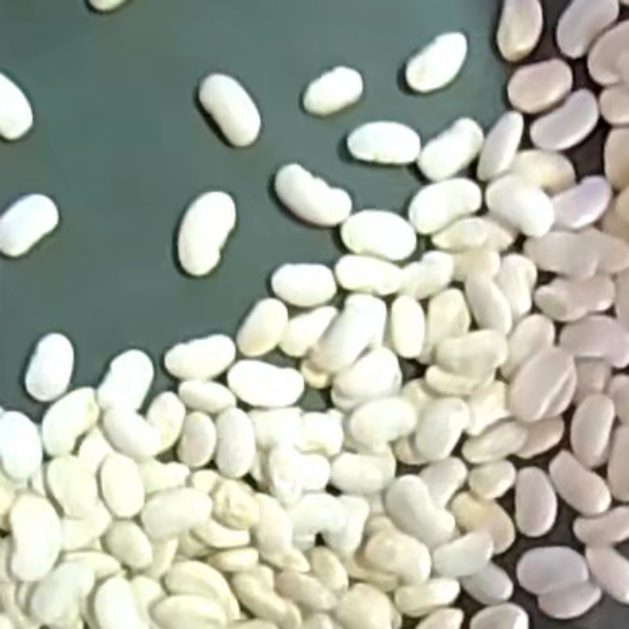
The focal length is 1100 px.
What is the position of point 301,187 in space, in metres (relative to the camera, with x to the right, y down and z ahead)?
(-0.004, -0.037, 0.329)

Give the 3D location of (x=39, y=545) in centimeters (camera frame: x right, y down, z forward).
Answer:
(-8.0, 6.7, 31.6)

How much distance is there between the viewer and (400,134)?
1.080ft

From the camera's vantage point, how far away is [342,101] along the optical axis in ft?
1.089

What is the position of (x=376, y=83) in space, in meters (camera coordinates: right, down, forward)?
(0.018, -0.069, 0.334)

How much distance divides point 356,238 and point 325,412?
2.10 inches

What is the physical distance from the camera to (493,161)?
1.083 ft

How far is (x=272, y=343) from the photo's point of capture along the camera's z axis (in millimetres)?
331

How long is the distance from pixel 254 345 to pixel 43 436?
68mm

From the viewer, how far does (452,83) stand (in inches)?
13.17

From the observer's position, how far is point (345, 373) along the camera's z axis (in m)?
0.328

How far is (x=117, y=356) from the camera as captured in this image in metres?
0.328

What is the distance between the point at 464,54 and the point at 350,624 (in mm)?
175

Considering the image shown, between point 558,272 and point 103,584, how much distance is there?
0.542ft

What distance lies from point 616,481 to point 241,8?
0.602ft

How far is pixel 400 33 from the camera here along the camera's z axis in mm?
334

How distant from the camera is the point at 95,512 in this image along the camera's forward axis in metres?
0.320

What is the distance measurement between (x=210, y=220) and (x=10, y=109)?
2.60 inches
